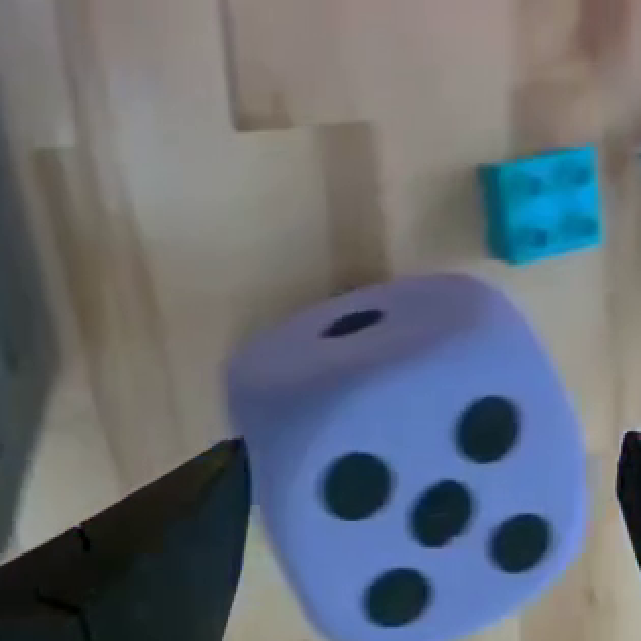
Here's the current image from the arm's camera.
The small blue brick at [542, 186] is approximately 3.6 cm in width.
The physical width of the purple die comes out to 7.6 cm.
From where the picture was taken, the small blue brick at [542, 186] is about 20.2 cm away.
